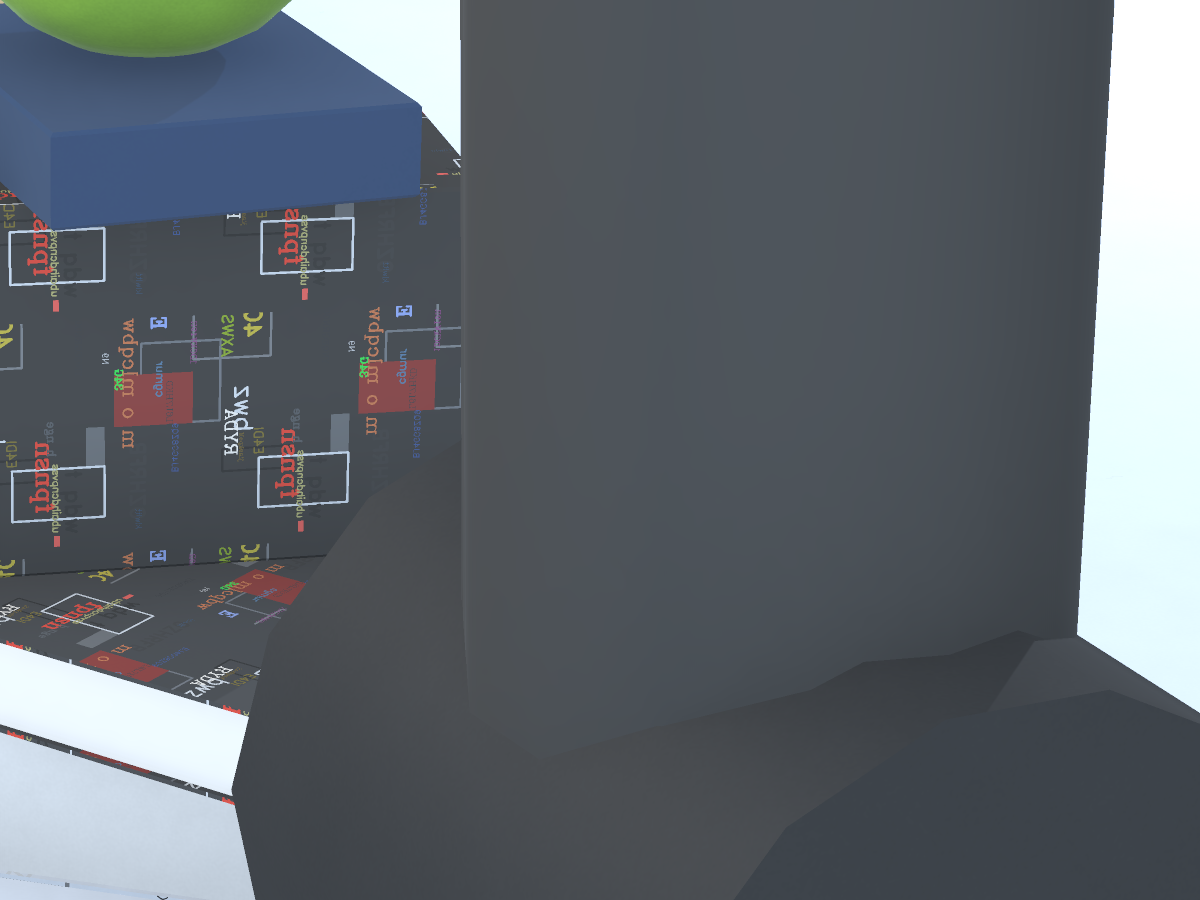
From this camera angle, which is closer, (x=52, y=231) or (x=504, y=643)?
(x=504, y=643)

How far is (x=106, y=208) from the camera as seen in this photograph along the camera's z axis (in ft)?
2.650

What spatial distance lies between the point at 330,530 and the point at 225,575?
2.6 cm

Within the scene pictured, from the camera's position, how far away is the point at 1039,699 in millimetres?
484

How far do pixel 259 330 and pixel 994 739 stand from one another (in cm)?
38.7

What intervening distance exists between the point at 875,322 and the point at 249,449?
0.393 m

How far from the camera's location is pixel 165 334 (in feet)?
2.753

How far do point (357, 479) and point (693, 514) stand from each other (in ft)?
1.256

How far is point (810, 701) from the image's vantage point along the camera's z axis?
49.0cm

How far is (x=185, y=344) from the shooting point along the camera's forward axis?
841mm

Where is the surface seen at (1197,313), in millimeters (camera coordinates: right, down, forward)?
(185, -42, 1236)

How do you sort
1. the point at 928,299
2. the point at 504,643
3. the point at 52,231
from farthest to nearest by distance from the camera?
the point at 52,231
the point at 504,643
the point at 928,299

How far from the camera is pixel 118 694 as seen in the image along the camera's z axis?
0.808 meters

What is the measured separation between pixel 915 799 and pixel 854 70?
0.289 ft

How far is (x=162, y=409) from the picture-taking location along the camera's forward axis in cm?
84.5

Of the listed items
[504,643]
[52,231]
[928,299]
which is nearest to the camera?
[928,299]

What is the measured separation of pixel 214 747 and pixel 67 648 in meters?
0.040

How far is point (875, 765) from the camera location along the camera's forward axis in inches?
18.69

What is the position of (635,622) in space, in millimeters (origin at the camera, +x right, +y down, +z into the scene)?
(4, 21, 493)

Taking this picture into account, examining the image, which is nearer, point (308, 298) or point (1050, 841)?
point (1050, 841)

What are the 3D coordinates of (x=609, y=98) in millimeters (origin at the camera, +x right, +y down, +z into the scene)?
(1, -42, 471)

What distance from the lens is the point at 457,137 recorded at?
1385 millimetres
